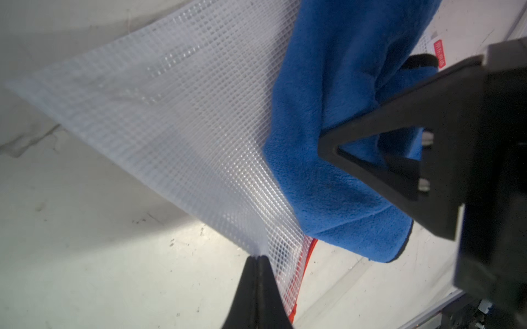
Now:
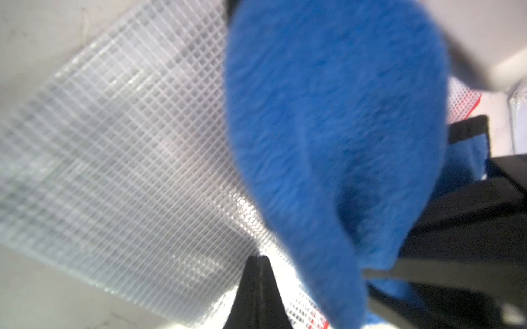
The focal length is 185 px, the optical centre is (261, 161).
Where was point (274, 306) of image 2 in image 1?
on the gripper
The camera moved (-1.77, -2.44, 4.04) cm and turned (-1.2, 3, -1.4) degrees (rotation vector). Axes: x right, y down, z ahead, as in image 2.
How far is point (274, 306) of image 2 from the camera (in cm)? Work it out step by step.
In image 1: it moves with the camera, so can't triangulate
Depth by eye ~ 6.3 cm
